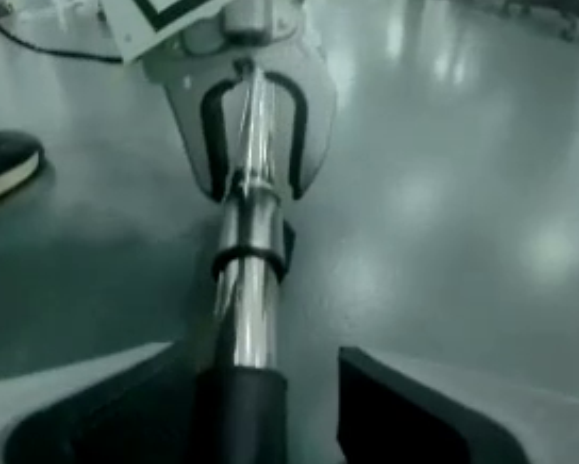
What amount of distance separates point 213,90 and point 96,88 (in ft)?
1.63

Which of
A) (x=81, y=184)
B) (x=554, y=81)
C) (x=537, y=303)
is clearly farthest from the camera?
(x=554, y=81)

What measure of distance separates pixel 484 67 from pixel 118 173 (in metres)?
0.82

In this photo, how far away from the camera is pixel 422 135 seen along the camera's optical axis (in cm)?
42.4

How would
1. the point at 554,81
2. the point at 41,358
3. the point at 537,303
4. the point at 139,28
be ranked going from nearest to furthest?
the point at 139,28 < the point at 41,358 < the point at 537,303 < the point at 554,81

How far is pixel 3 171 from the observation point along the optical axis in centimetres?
30.0

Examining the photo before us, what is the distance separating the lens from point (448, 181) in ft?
1.17

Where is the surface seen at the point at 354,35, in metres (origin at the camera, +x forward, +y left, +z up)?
(0.774, -0.187, 0.534)

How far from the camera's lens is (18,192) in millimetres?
322

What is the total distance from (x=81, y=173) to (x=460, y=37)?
43.56 inches

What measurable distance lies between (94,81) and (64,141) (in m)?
0.24

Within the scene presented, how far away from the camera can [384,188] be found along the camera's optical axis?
347 millimetres

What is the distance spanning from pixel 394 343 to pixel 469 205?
7.52 inches

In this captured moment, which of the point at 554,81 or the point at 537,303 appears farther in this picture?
the point at 554,81

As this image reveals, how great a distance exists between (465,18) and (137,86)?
138.5cm

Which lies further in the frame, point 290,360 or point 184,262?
point 184,262

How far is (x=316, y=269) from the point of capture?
0.28m

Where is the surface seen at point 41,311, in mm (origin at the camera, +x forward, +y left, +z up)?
(230, 209, -75)

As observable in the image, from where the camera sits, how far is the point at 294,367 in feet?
0.72

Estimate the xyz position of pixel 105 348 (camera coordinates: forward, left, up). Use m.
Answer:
(0.219, 0.137, -0.092)

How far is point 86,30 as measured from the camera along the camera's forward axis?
85.2 cm

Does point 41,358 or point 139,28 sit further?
point 41,358

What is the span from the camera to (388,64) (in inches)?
24.32
